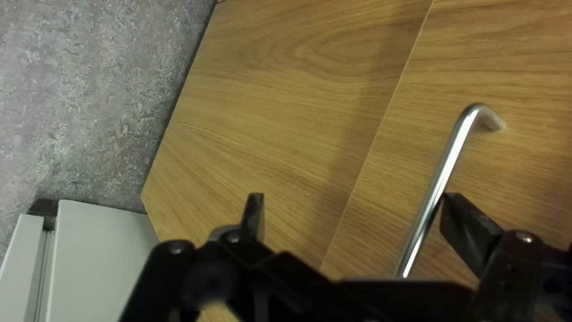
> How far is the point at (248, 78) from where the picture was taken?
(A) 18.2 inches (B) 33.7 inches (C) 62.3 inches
(A) 18.2 inches
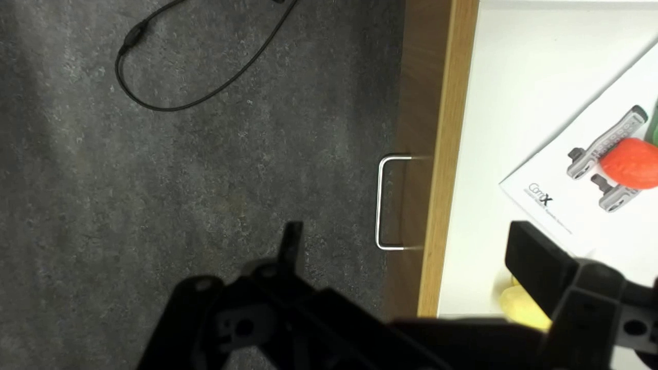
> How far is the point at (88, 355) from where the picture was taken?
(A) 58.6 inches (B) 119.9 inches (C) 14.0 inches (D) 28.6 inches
(A) 58.6 inches
